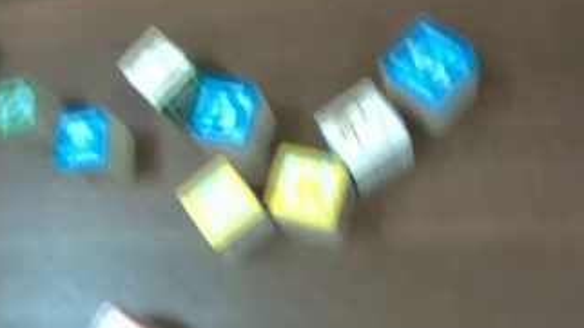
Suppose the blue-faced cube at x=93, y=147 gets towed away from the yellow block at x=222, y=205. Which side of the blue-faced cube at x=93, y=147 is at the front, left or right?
Left.
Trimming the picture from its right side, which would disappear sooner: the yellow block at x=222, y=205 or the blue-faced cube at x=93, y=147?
The yellow block.
